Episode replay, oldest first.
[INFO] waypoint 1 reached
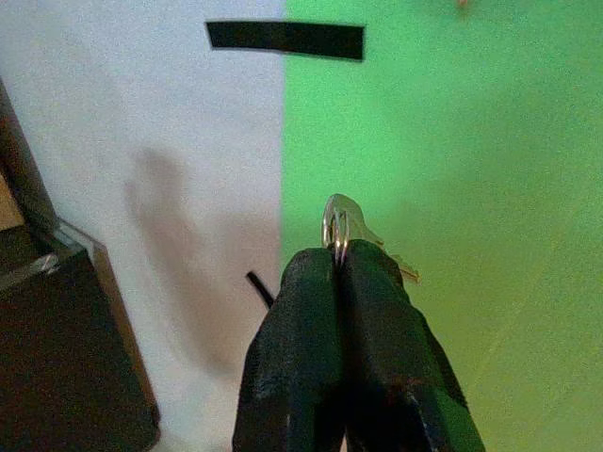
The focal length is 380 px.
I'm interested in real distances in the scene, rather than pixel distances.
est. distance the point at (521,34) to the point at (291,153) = 144 mm
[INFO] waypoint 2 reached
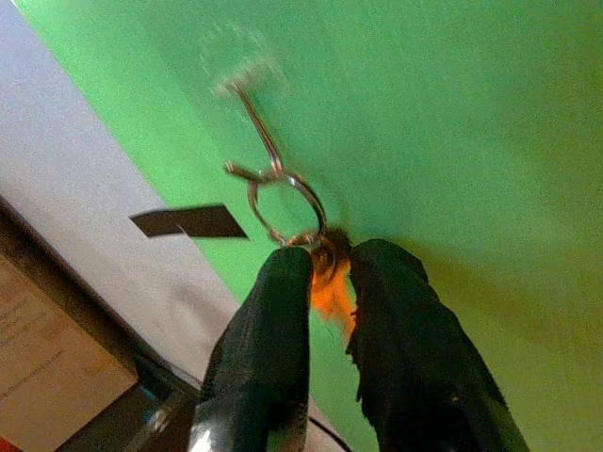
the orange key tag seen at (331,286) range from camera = 121 mm
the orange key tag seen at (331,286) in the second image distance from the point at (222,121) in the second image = 59 mm
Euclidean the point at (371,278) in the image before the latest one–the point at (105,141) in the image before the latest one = 404 mm
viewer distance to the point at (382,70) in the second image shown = 71 mm
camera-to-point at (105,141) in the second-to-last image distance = 401 mm
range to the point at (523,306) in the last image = 88 mm
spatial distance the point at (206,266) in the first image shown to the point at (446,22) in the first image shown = 302 mm
